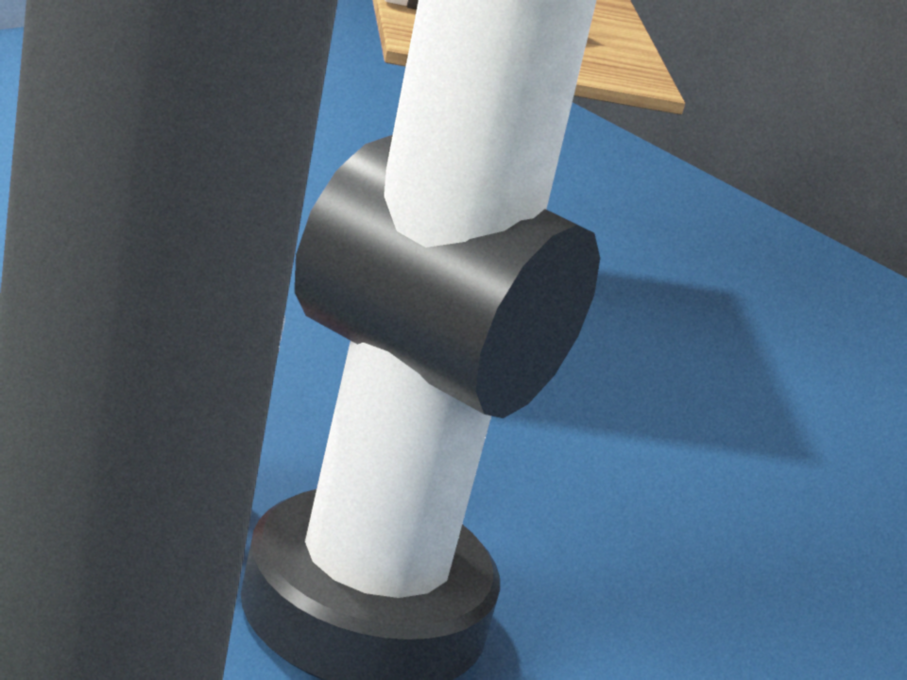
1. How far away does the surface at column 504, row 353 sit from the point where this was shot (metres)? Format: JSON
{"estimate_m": 0.743}
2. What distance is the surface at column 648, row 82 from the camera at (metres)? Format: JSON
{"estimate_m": 1.028}
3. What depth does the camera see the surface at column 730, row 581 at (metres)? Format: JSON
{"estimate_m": 0.945}
